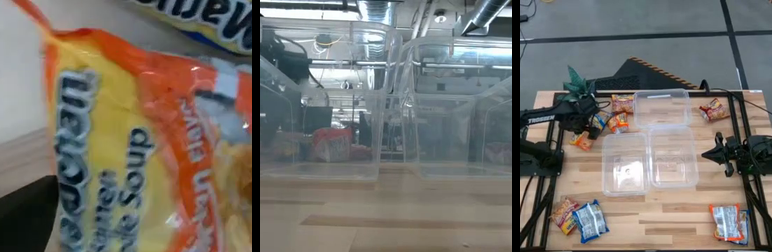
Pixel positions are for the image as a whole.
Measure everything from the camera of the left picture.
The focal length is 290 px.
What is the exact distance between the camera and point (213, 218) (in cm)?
9.8

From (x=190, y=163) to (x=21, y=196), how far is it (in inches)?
2.16

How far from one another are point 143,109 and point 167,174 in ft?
0.078

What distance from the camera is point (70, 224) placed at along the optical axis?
0.337 feet

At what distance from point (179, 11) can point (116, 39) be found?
0.086 feet

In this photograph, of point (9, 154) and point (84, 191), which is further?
point (9, 154)

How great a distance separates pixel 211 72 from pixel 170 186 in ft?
0.134

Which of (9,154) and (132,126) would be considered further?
(9,154)

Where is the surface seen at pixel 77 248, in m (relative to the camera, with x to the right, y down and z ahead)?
(-0.018, 0.046, 0.104)

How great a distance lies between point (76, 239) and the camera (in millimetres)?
103

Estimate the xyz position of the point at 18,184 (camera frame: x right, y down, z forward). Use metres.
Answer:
(-0.060, 0.033, 0.158)

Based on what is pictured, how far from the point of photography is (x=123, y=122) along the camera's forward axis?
9.5 cm

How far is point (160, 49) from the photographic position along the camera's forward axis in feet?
0.429

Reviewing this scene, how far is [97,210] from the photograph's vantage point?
10.1 cm

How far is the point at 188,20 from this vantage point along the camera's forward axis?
4.06 inches

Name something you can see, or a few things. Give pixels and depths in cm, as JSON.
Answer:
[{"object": "orange-and-yellow noodle packet", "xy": [165, 164], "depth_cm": 9.6}]

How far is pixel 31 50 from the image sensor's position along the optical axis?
139 mm
